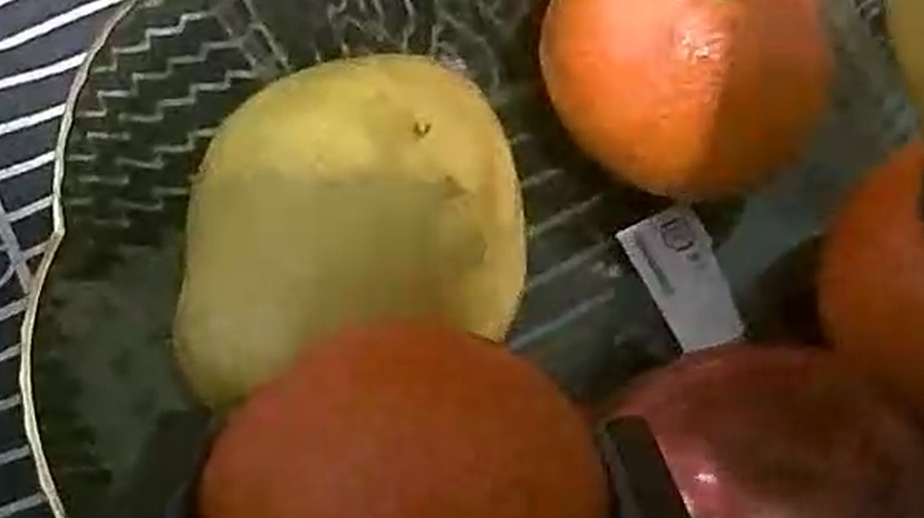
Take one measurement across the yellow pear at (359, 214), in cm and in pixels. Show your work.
Real size ≈ 5.9 cm
Edges: (182, 259), (518, 174)
Apparent size = √((518 - 182)² + (259 - 174)²) = 347 px
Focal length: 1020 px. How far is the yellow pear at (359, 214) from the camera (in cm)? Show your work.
Distance = focal length × real size / apparent size = 1020 × 5.9 / 347 = 17.3 cm
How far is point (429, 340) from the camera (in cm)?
10.6
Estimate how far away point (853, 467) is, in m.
0.145
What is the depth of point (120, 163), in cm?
18.1
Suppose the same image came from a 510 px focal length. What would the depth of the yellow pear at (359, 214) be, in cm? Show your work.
Distance = focal length × real size / apparent size = 510 × 5.9 / 347 = 8.7 cm
